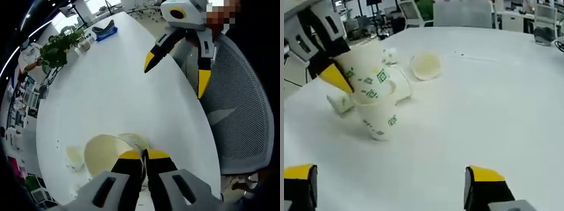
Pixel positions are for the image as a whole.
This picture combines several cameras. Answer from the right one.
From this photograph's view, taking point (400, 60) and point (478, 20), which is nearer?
point (400, 60)

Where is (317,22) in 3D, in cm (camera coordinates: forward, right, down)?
(14.7, -12.7, -10.2)

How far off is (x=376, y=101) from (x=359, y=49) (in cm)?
7.4

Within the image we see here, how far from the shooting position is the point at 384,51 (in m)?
0.498

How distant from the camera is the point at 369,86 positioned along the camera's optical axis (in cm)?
19.4

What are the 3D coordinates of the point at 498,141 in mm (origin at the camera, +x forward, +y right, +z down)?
(242, 125, 60)

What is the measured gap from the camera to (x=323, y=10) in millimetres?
144

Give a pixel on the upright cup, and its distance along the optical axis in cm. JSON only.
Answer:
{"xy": [379, 115], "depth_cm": 22.6}

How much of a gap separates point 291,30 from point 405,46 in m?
0.636

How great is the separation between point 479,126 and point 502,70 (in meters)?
0.257

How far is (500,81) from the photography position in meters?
0.393

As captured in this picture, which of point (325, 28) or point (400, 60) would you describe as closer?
point (325, 28)

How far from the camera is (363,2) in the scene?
14.152 ft

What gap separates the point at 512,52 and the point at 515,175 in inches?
21.51

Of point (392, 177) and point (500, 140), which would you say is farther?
point (500, 140)

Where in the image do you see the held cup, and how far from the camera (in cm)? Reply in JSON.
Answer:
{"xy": [366, 73], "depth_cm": 18.4}

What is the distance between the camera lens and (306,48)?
14.1cm

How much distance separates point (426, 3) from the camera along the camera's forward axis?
189.6cm

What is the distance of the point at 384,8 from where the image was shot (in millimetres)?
4430
